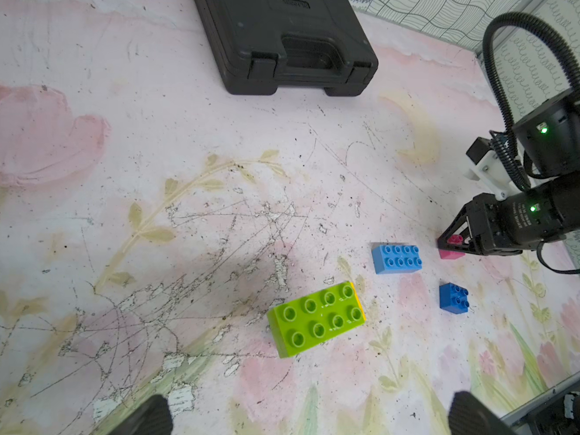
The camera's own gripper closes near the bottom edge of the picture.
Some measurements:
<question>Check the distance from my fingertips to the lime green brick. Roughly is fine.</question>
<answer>About 103 millimeters straight-line.</answer>
